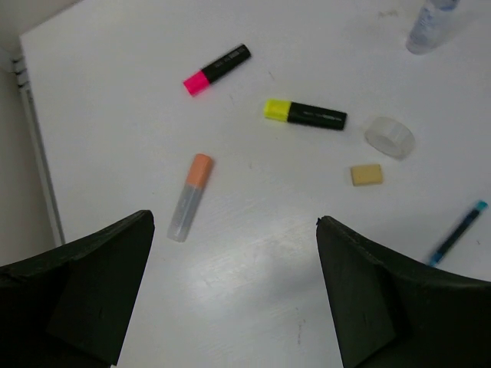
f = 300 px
1. Tell me whether the tan eraser block sits left of the fingers. True or false?
False
2. Find the depth of the pink highlighter.
~425 millimetres
3. how far forward along the gripper's axis is the tan eraser block relative to the finger tips
~155 millimetres
